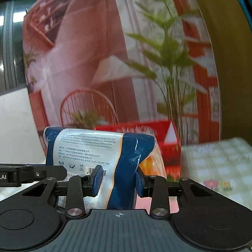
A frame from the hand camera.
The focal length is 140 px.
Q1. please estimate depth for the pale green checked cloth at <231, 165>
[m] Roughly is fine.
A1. roughly 0.36 m

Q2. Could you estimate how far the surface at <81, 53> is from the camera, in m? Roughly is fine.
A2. roughly 0.71 m

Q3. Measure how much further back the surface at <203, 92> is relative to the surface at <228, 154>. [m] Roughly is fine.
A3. roughly 0.14 m

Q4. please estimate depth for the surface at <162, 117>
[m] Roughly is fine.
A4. roughly 0.67 m

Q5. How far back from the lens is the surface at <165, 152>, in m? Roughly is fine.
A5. roughly 0.31 m

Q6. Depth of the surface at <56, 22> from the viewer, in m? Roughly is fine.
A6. roughly 0.70 m

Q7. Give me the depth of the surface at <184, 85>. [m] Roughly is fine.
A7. roughly 0.59 m

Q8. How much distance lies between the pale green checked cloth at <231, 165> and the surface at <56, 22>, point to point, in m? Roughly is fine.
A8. roughly 1.19 m

